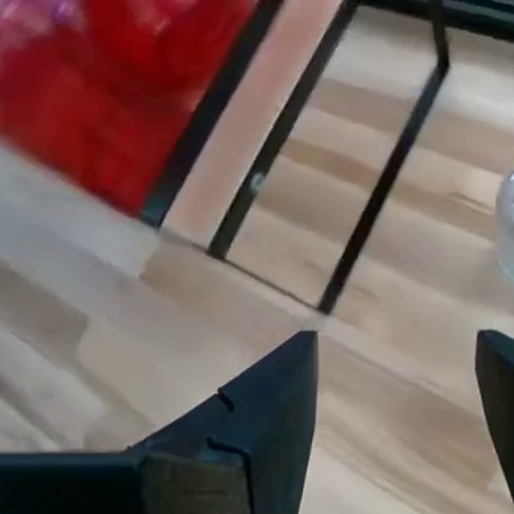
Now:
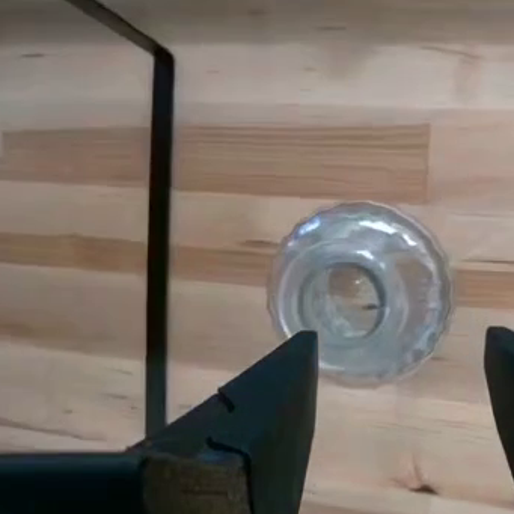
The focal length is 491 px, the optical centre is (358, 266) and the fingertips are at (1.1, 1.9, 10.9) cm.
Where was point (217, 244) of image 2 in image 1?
[432, 189]
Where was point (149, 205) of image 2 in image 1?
[394, 149]
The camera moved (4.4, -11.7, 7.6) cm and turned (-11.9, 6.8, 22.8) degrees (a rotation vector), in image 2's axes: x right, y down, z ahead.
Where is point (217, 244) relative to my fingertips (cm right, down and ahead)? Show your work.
In image 1: (432, 189)
Lens distortion: small
Corrected for the turn = (432, 189) rotated by (11.9, -6.8, -22.8) degrees = (319, 70)
Disparity in y = 70 − 244 = -174 px
Pixels from centre = 70 − 266 = -196 px
Depth = (focal length × move down − pixels from centre × move ahead) ÷ disparity = (491 × (-11.7) − (-196) × 7.6) ÷ (-174) = (-5744.7 − (-1489.6)) ÷ (-174) = -4255.1 ÷ (-174) = 24.5 cm
Right of the camera = (x − centre x) × depth ÷ focal length = (217 − 358) × 24.5 ÷ 491 = -7.0 cm
Down from the camera = (y − centre y) × depth ÷ focal length = (244 − 266) × 24.5 ÷ 491 = -1.1 cm
Offset = (right, down, depth) − fingertips = (-7.0, -1.1, 24.5) − (1.1, 1.9, 10.9) = (-8.1, -3.0, 13.6) cm
Between the fingers? no
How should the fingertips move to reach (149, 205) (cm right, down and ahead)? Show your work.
In image 1: (394, 149)
Lens distortion: small
Corrected for the turn = (394, 149) rotated by (11.9, -6.8, -22.8) degrees = (264, 42)
Disparity in y = 42 − 205 = -163 px
Pixels from centre = 42 − 266 = -224 px
Depth = (focal length × move down − pixels from centre × move ahead) ÷ disparity = (491 × (-11.7) − (-224) × 7.6) ÷ (-163) = (-5744.7 − (-1702.4)) ÷ (-163) = -4042.3 ÷ (-163) = 24.8 cm
Right of the camera = (x − centre x) × depth ÷ focal length = (149 − 358) × 24.8 ÷ 491 = -10.6 cm
Down from the camera = (y − centre y) × depth ÷ focal length = (205 − 266) × 24.8 ÷ 491 = -3.1 cm
Offset = (right, down, depth) − fingertips = (-10.6, -3.1, 24.8) − (1.1, 1.9, 10.9) = (-11.7, -5.0, 13.9) cm
Between the fingers? no
